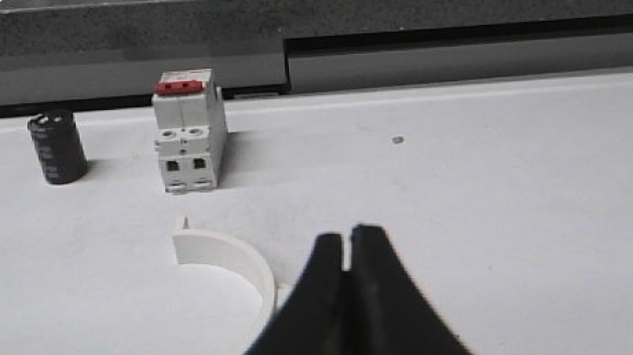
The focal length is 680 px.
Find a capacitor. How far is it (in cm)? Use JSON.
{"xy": [54, 130], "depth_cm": 47.2}
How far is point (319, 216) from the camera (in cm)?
43.6
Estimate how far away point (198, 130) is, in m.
0.46
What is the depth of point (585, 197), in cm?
43.7
